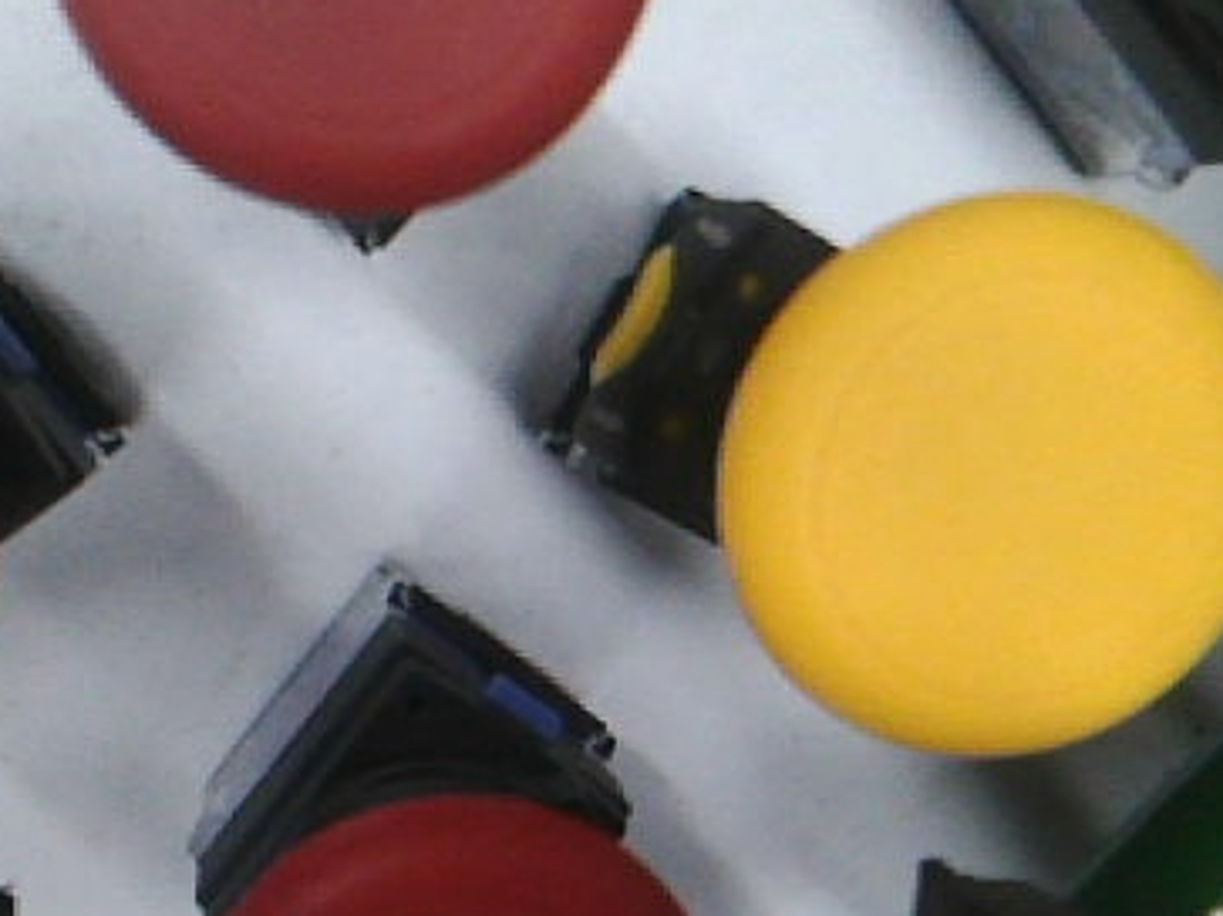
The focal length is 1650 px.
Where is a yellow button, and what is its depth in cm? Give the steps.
Position in the image: (1005, 446)
Edge pixels: (1002, 197), (1002, 752)
Size in the image = 752 − 197 = 555 px
Physical size ≈ 3.7 cm
Distance from the camera = focal length × physical size / size in the image = 1650 × 3.7 / 555 = 11.0 cm
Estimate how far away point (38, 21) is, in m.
0.167
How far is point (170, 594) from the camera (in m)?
0.181
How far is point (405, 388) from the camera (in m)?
0.179
